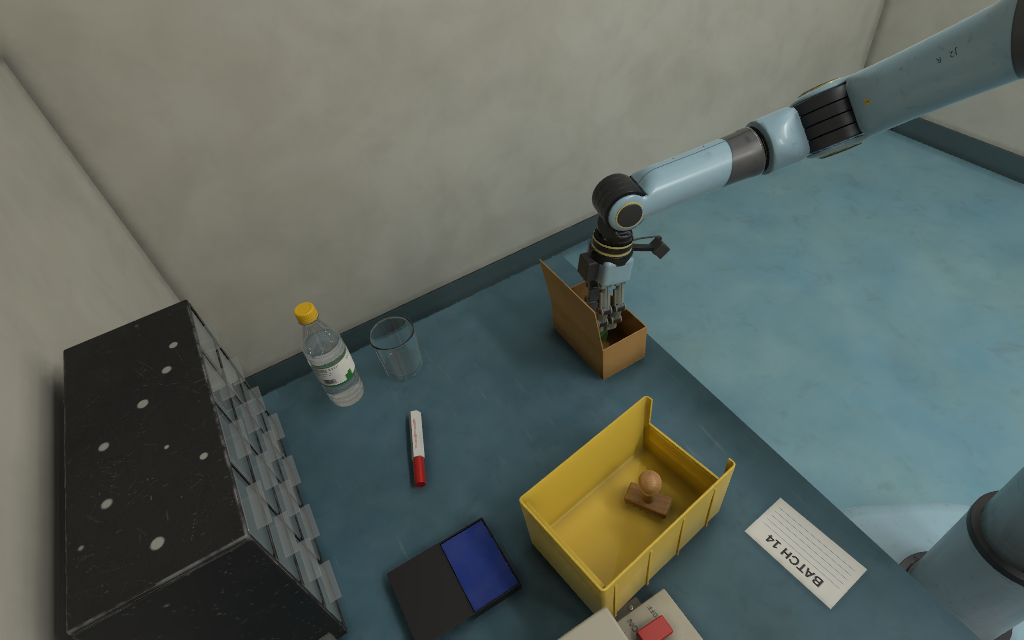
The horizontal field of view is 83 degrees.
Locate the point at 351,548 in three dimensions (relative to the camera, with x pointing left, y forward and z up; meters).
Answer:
(0.232, 0.839, -0.330)

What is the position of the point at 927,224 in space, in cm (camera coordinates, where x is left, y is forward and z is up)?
(-163.6, 228.7, 37.6)

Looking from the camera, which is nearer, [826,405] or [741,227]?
[826,405]

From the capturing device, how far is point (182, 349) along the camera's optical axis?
73.1cm

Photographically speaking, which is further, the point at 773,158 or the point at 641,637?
the point at 773,158

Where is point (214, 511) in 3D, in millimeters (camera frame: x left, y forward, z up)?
(290, 567, -187)

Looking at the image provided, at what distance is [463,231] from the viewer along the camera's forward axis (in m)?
2.11

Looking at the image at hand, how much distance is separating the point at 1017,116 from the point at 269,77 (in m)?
2.77

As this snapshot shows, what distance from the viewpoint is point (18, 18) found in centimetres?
118.8

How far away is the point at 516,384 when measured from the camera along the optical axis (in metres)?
1.01

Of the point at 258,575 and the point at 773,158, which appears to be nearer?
the point at 258,575

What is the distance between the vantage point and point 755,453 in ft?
2.85

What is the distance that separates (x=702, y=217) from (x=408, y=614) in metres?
2.13

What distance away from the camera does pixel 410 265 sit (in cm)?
207.8

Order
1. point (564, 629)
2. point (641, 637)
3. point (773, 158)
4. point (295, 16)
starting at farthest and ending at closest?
point (295, 16) → point (773, 158) → point (564, 629) → point (641, 637)

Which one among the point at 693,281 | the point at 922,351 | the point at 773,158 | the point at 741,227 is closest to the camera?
the point at 773,158

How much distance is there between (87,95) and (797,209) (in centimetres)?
243.8

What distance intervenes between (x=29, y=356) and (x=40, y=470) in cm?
17.8

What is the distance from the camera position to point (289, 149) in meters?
1.62

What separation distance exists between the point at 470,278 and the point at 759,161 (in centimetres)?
151.0

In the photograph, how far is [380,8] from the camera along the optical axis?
1526 millimetres

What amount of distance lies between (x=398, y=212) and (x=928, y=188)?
219.5 cm

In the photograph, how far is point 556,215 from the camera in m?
2.30
